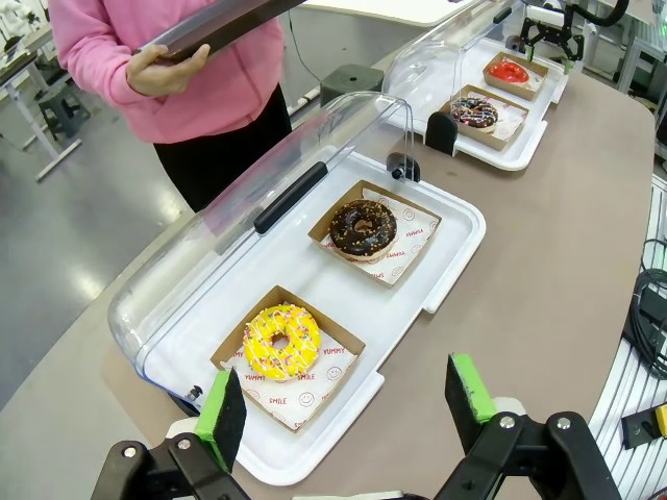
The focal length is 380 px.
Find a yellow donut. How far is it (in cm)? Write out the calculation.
Pixel: (290, 322)
Edge pixels: (244, 352), (319, 333)
Apparent size = sqrt((319 - 244)^2 + (352 - 333)^2) = 77 px
Real size ≈ 9.3 cm
Depth = focal length * real size / apparent size = 380 * 9.3 / 77 = 45.9 cm
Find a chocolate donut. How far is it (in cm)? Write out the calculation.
Pixel: (362, 228)
Edge pixels: (329, 230), (396, 230)
Apparent size = 396 - 329 = 67 px
Real size ≈ 9.2 cm
Depth = focal length * real size / apparent size = 380 * 9.2 / 67 = 52.2 cm
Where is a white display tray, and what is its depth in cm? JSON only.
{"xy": [281, 257], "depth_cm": 53.0}
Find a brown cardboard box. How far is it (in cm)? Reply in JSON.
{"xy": [540, 70], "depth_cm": 72.7}
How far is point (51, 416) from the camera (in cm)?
122.3
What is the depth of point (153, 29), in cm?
49.6
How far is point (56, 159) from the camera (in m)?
2.239
